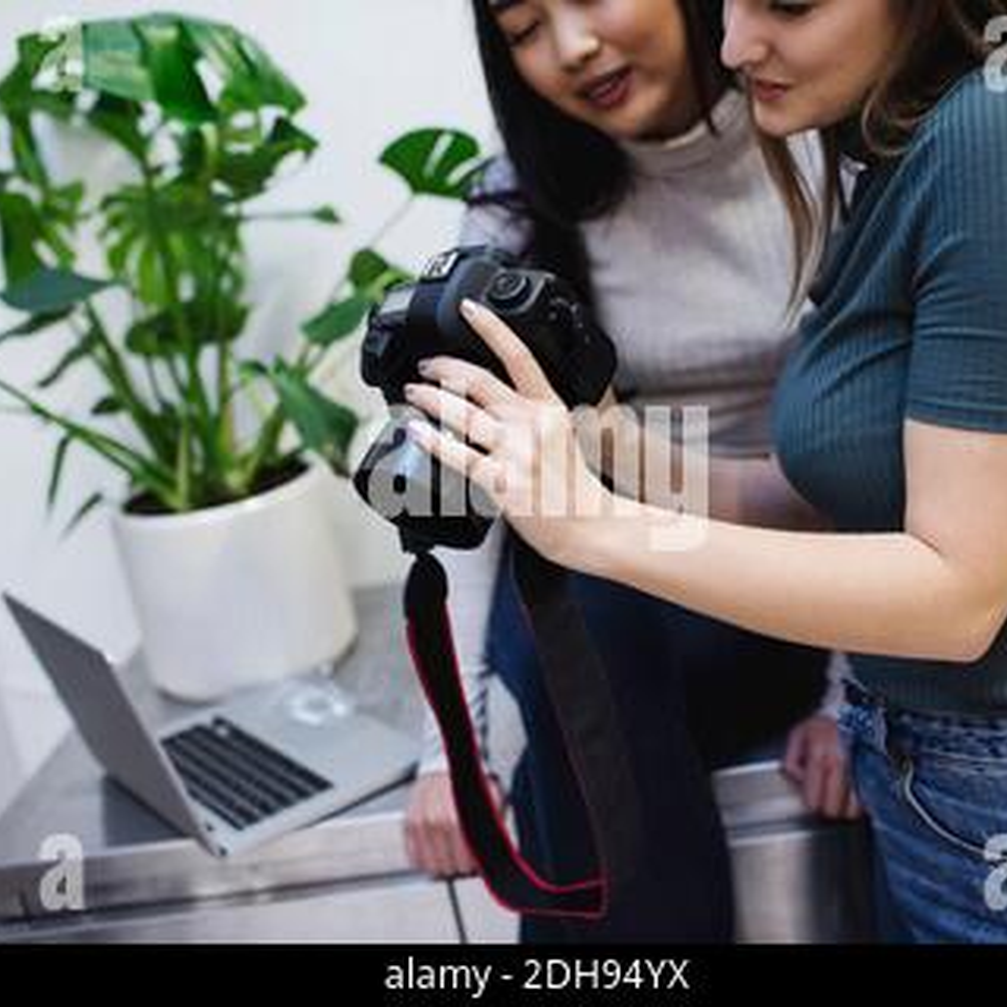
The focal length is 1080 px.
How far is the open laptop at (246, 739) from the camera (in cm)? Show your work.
Edge pixels: (20, 633), (417, 742)
Actual span ≈ 35.2 cm
Apparent span = √((417 - 20)² + (742 - 633)²) = 412 px
Depth = focal length · actual span / apparent span = 1080 · 35.2 / 412 = 92.3 cm
